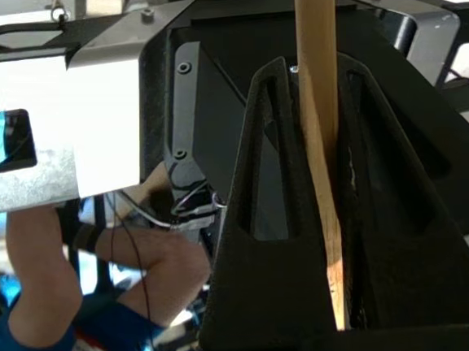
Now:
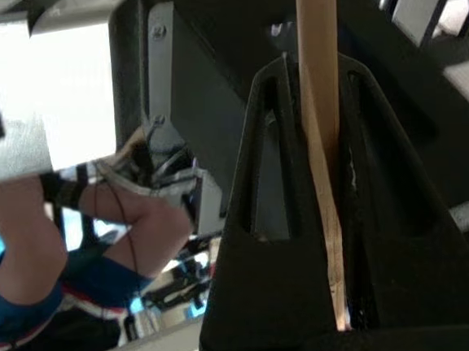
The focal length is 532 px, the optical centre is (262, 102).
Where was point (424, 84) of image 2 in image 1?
[436, 121]
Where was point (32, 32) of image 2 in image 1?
[68, 65]
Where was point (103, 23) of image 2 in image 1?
[134, 59]
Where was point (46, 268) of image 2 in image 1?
[60, 310]
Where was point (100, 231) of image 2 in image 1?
[115, 278]
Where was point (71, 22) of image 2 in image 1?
[105, 57]
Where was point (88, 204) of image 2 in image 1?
[104, 248]
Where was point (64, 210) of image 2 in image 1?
[80, 254]
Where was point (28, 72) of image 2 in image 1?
[63, 103]
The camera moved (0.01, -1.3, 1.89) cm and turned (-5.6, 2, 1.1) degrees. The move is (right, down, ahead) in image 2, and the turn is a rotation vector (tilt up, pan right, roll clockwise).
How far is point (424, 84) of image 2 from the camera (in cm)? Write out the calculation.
Match in image 1: (436, 121)
Lens distortion: small
With the camera's turn undone = (436, 121) rotated by (5.6, -2, -1.1) degrees = (416, 66)
Parallax in y = 66 - 84 = -18 px
Pixels from centre = 66 - 102 = -36 px
Depth = (focal length * move down - pixels from centre * move ahead) / parallax = (532 * (-1.3) - (-36) * 1.89) / (-18) = (-691.6 - (-68.04)) / (-18) = -623.56 / (-18) = 34.6 cm
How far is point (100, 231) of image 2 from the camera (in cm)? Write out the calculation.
Match in image 1: (115, 278)
Lens distortion: small
With the camera's turn undone = (115, 278) rotated by (5.6, -2, -1.1) degrees = (102, 226)
Parallax in y = 226 - 231 = -5 px, too small to triangulate
Depth by eye ≈ 138.3 cm
